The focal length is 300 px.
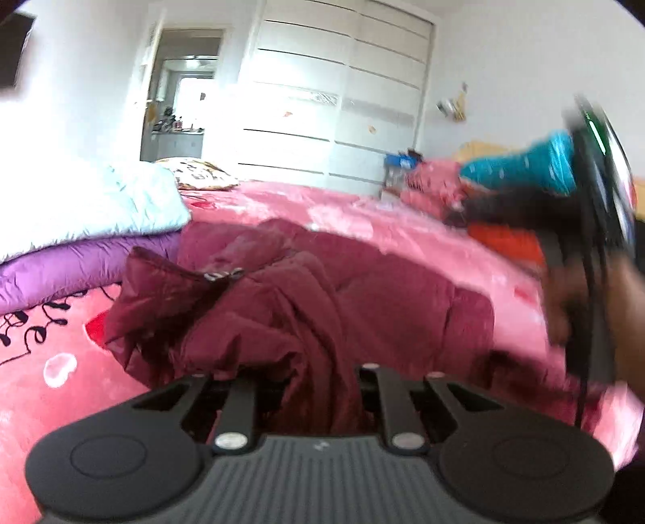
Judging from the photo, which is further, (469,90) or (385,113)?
(385,113)

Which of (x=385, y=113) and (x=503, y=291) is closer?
(x=503, y=291)

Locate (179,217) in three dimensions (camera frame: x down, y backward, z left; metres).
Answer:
(-0.101, -0.411, 0.211)

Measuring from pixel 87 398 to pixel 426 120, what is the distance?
281.5 centimetres

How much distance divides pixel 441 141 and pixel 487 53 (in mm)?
866

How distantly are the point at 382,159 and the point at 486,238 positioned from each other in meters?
1.757

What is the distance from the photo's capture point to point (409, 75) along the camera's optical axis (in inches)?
83.66

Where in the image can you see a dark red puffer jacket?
(323, 306)

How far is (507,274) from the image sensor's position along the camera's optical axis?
2.351 ft

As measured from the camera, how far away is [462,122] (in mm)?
1794

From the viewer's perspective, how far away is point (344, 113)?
2.273m

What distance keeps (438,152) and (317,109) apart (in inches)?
42.23

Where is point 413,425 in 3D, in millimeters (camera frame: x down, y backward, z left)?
(34, -65, -23)

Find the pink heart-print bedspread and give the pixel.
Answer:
(44, 387)

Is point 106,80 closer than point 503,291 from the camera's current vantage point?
No

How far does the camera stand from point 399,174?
227.0cm

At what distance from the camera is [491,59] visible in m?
1.367

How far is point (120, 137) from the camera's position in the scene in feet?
6.931

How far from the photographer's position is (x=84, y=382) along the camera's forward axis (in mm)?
192
